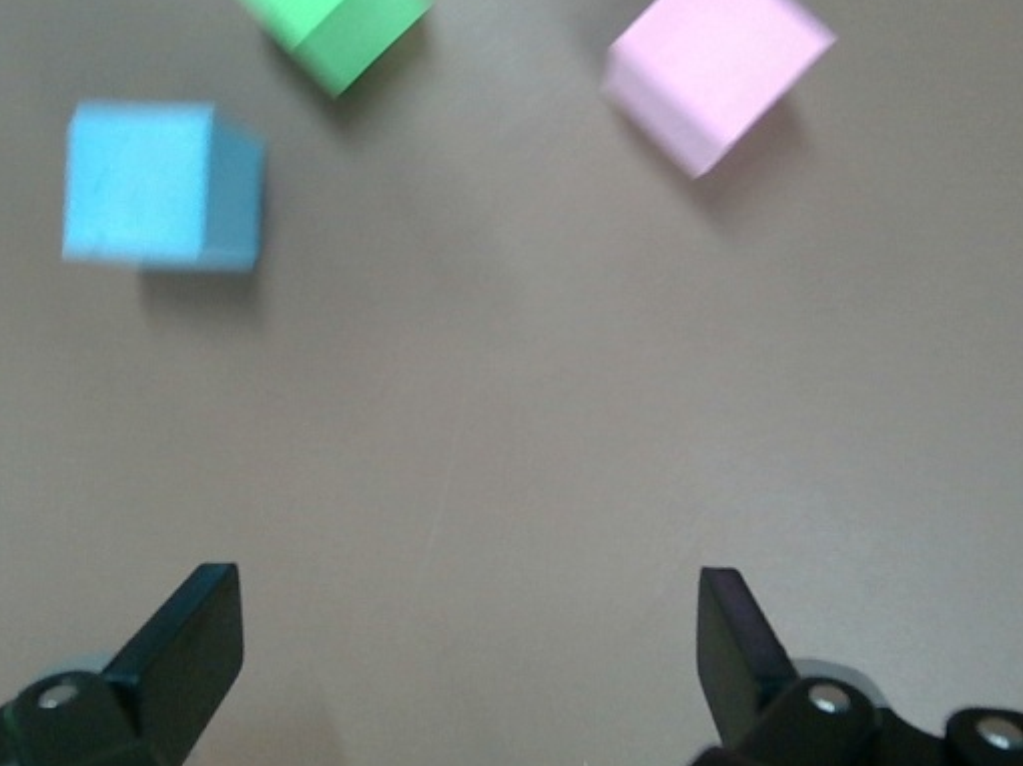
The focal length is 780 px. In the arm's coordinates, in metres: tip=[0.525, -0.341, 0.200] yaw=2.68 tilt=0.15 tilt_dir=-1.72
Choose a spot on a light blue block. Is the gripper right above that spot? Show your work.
Light blue block: at (161, 177)
Spot straight below the gripper: (517, 469)
Gap right in the image ≈ -0.142 m
Gap up in the image ≈ 0.131 m
Image right, in the arm's axes = (cos(yaw), sin(yaw)) = (cos(2.68), sin(2.68)) = (-0.895, 0.445)
Image up, in the arm's axes = (-sin(yaw), cos(yaw)) = (-0.445, -0.895)
Move = gap right × image right + gap up × image up = -0.142 × (-0.895, 0.445) + 0.131 × (-0.445, -0.895) = (0.069, -0.180) m
Goal = tip + move = (0.525, -0.341) + (0.069, -0.180) = (0.594, -0.521) m
Length of the move = √(0.069² + (-0.180)²) = 0.193 m
Lined up (within 0.02 m)? 0.193 ≥ 0.02, so no
